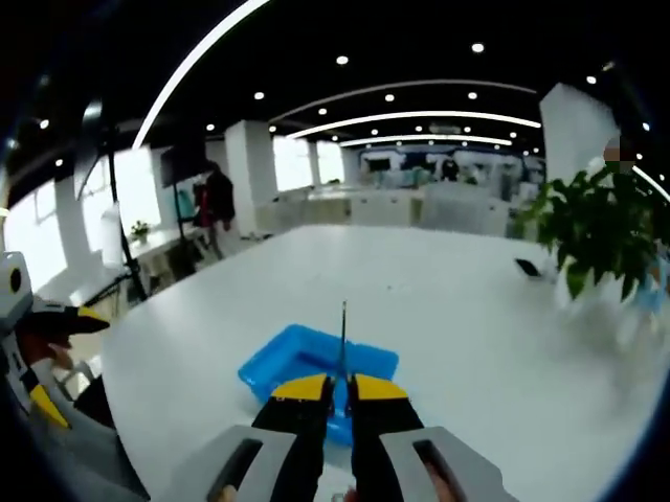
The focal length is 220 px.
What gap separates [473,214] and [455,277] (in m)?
1.033

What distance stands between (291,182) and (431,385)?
5129 mm

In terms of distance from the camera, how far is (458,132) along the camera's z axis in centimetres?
378.9

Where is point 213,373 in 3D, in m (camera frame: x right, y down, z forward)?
(-0.206, 0.177, 0.294)

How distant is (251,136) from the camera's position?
3.112m

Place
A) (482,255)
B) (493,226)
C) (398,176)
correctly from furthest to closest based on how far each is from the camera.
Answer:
1. (398,176)
2. (493,226)
3. (482,255)

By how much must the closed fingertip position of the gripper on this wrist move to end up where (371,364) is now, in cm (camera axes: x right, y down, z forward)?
(4.0, 6.9, 14.9)

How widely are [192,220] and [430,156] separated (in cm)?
477.7

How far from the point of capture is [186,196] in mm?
1386

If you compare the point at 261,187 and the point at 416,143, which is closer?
the point at 261,187

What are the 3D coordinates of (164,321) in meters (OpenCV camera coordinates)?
(-0.447, 0.142, 0.432)

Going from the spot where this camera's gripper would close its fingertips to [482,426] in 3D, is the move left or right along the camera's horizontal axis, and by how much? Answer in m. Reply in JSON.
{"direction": "right", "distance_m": 0.168}

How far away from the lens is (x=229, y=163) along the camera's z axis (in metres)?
3.339

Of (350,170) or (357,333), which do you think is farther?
(350,170)

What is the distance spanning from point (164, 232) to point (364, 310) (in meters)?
3.082

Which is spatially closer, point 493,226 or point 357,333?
point 357,333

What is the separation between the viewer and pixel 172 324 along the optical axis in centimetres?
42.2

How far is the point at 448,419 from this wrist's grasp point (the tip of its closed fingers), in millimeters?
192

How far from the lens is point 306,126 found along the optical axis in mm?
4098

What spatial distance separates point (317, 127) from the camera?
13.790 feet

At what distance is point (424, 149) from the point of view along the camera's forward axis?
14.745 feet

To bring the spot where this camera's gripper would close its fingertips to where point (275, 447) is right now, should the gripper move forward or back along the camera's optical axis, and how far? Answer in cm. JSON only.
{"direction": "back", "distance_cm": 8.1}

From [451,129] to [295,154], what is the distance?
369.9 cm

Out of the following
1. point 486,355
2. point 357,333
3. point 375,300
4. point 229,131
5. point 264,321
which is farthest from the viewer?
point 229,131

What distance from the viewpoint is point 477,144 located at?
3.838 meters

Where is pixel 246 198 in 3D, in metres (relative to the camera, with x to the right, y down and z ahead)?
(-1.572, -1.176, 3.462)

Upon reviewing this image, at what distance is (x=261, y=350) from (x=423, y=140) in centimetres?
565.8
